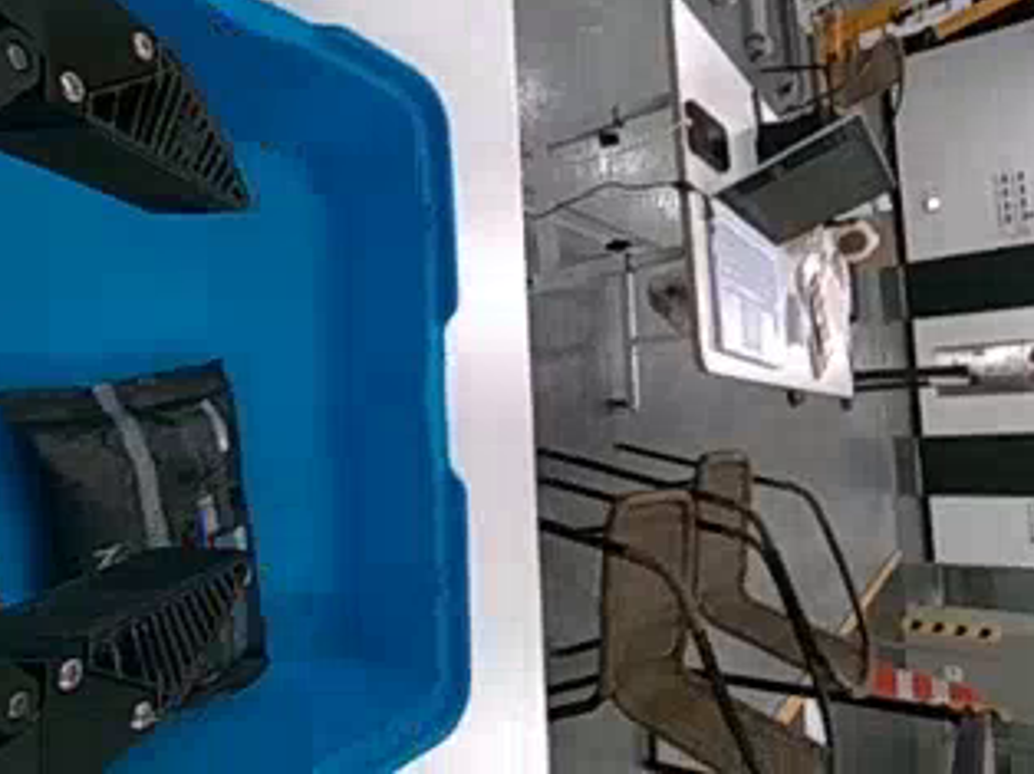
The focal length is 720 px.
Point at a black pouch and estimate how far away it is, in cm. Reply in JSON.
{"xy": [133, 439], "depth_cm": 26.6}
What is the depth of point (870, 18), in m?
5.372
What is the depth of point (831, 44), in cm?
544.6
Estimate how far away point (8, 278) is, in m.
0.266
